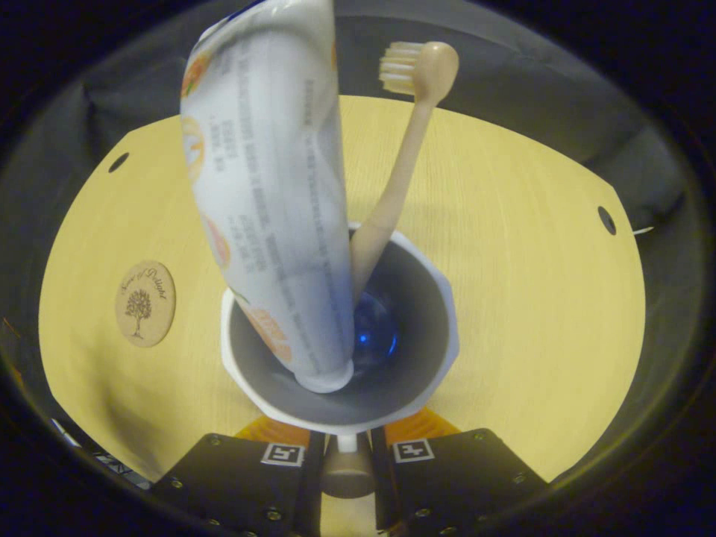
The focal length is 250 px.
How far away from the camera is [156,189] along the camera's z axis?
200mm

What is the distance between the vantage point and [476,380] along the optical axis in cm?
15.4

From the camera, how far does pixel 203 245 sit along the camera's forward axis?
0.597ft

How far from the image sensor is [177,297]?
0.165m

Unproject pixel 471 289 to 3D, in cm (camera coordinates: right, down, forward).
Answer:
(9.2, 1.9, 17.8)

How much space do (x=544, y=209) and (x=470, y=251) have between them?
0.142 m

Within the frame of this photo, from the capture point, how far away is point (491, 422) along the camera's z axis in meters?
0.140

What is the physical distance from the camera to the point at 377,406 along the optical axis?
77 mm

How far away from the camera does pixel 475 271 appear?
0.184 m

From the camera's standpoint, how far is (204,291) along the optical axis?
6.64 inches

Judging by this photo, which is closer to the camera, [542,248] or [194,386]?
[194,386]

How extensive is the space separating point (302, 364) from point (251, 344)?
0.90 inches

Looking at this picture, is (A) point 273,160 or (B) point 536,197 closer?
(A) point 273,160

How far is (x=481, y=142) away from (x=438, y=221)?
176 millimetres

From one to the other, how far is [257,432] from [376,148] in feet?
0.914

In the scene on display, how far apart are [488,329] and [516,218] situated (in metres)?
0.133

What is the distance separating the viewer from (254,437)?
0.228ft

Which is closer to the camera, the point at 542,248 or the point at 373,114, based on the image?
the point at 542,248

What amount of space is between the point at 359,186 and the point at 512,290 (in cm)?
17.4

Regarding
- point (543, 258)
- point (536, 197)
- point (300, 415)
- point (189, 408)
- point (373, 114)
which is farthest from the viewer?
point (373, 114)

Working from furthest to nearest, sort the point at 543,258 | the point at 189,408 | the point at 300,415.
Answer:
the point at 543,258 → the point at 189,408 → the point at 300,415

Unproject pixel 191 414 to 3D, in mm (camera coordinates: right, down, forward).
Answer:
(-142, 143, 131)

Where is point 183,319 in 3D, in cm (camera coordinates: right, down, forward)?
(-14.7, 4.8, 15.9)
